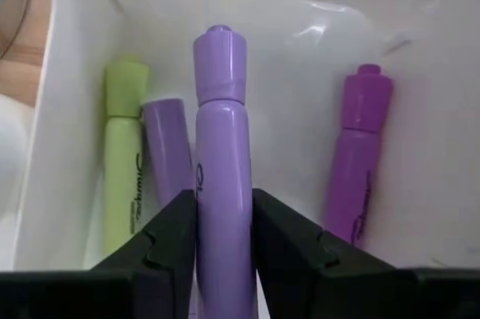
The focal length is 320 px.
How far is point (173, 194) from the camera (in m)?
0.139
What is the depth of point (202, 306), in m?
0.087
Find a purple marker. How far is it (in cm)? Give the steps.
Position in the image: (222, 156)
Opposite edges: (195, 177), (250, 174)
Size in the image = sqrt((250 - 195)^2 + (177 - 174)^2) = 55 px
Real size ≈ 1.6 cm
Distance from the camera = focal length * real size / size in the image = 320 * 1.6 / 55 = 9.3 cm
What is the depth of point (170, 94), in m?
0.154
